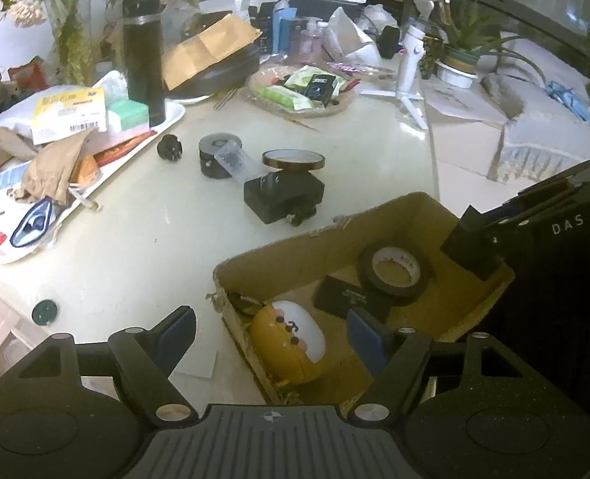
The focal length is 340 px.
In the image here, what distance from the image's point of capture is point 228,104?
2.009 ft

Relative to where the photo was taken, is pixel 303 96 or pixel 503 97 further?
pixel 503 97

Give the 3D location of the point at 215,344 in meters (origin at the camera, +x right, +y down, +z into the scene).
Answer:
(-0.067, 0.090, 0.272)

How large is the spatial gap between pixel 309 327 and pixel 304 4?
953 millimetres

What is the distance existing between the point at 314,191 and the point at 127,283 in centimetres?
23.6

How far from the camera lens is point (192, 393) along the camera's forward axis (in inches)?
9.41

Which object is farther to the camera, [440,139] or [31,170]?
[440,139]

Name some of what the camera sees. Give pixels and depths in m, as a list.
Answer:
- black tape roll [394,267]: 0.347 m
- flat black case [349,299]: 0.299 m

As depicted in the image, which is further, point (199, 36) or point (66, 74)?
point (199, 36)

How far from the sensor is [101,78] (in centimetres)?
45.1

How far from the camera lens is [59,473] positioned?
0.111 ft

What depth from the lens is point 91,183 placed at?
364mm

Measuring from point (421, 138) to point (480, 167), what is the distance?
3.232 feet

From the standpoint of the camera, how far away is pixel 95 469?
3.7cm

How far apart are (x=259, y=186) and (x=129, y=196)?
0.17 metres

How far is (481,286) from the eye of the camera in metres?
0.28

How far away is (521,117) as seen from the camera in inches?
45.19

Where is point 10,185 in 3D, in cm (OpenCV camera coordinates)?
(-36.6, -7.0, 31.4)
